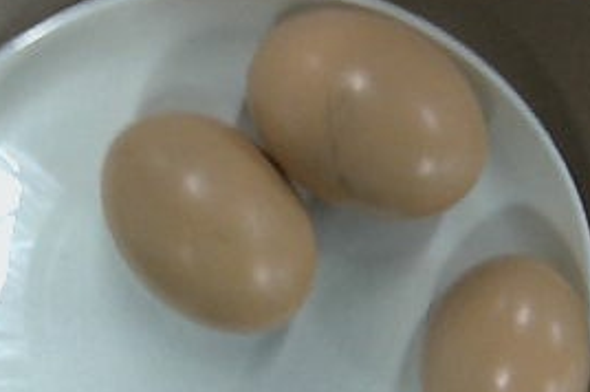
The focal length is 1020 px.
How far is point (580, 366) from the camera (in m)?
0.260
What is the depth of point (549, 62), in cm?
25.8
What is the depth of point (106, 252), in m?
0.263
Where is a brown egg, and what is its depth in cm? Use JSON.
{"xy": [364, 109], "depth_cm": 22.2}
